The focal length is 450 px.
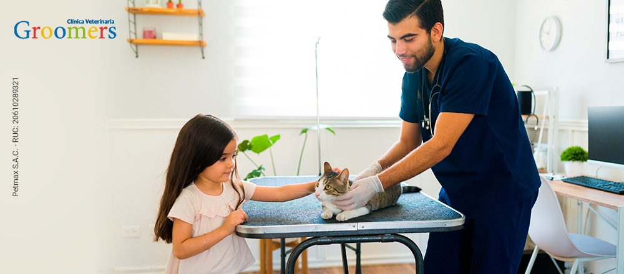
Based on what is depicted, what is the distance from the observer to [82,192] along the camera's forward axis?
9.31 ft

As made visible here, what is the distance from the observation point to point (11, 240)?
2721 mm

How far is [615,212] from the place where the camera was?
230cm

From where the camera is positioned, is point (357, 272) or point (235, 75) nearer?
point (357, 272)

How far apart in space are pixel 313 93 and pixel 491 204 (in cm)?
180

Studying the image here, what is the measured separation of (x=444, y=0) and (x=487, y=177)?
6.67 ft

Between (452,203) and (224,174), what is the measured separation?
76 centimetres

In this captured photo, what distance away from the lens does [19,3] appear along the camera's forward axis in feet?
8.75

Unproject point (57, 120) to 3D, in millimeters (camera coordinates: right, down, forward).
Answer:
(-1594, -103, 2789)

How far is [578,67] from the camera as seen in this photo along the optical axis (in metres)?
2.53

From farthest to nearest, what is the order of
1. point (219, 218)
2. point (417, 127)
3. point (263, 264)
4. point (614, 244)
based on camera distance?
point (263, 264) > point (614, 244) > point (417, 127) > point (219, 218)

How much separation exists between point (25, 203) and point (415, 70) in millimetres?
2538

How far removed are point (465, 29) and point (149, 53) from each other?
84.0 inches

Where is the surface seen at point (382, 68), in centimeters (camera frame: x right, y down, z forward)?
(48, -48, 308)

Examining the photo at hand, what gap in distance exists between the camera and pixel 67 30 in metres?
2.74

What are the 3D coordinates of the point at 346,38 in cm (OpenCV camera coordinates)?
(23, -67, 302)

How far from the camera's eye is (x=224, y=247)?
1.38m

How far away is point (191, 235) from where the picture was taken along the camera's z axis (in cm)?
132

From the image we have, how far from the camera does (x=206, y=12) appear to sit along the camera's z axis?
286cm

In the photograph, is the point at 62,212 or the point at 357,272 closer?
the point at 357,272

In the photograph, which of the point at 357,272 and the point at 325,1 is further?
the point at 325,1

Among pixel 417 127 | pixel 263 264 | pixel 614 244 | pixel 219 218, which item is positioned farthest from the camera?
pixel 263 264

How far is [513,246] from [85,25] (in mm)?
2660
